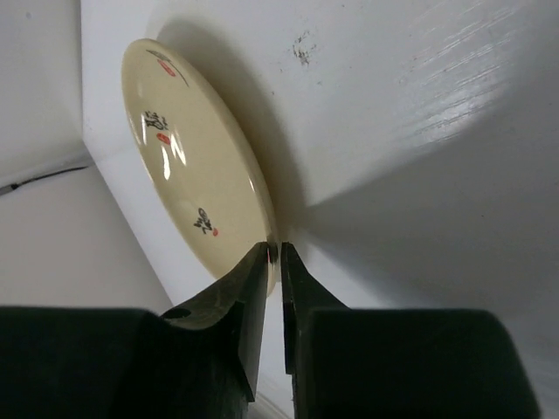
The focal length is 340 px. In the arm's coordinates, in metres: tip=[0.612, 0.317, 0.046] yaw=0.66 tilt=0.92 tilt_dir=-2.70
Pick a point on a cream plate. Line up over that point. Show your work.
Cream plate: at (201, 163)
Where the gripper would land: (273, 251)
Error right in the image ≈ -0.069 m
Error up in the image ≈ 0.008 m
Image right, in the arm's axes = (cos(yaw), sin(yaw)) = (cos(0.66), sin(0.66)) = (0.790, 0.613)
Image up, in the arm's axes = (-sin(yaw), cos(yaw)) = (-0.613, 0.790)
Move = error right × image right + error up × image up = -0.069 × (0.790, 0.613) + 0.008 × (-0.613, 0.790) = (-0.059, -0.036) m
New position = tip + move = (0.612, 0.317) + (-0.059, -0.036) = (0.553, 0.281) m
Distance to move = √((-0.059)² + (-0.036)²) = 0.069 m
Already lined up (within 0.02 m)? 0.069 ≥ 0.02, so no
